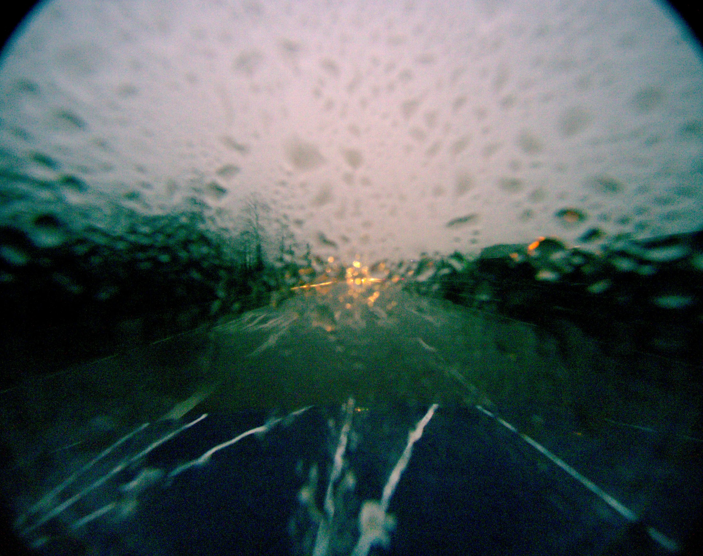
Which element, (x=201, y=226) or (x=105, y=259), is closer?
(x=201, y=226)

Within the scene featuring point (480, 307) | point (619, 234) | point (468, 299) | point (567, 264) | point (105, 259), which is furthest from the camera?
point (619, 234)

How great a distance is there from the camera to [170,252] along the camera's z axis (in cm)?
1267

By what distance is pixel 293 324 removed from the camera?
31.4 feet

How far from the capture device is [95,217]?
2859 centimetres

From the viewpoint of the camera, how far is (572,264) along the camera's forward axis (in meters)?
23.3

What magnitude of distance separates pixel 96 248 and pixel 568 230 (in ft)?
133

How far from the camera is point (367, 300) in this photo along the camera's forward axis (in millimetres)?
17478

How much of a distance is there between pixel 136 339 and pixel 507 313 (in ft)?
42.2

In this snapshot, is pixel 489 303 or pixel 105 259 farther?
pixel 105 259

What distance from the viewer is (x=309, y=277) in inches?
2844

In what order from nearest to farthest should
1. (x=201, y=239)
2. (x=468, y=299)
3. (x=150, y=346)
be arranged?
(x=150, y=346)
(x=201, y=239)
(x=468, y=299)

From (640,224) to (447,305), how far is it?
11728 mm

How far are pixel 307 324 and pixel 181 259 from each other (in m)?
8.19

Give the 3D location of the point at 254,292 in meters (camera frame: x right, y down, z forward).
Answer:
(-13.08, 1.51, 32.70)

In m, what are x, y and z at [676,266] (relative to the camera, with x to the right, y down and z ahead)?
(21.09, -0.91, 16.09)

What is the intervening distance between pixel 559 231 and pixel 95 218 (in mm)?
41633

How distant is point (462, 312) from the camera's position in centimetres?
1072

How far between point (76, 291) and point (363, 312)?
36.3 feet

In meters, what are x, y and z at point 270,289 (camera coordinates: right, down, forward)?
(-11.90, 1.27, 35.72)

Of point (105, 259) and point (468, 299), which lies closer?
point (468, 299)

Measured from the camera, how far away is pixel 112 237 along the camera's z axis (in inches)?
1519

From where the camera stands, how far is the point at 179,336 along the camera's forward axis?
26.8 ft
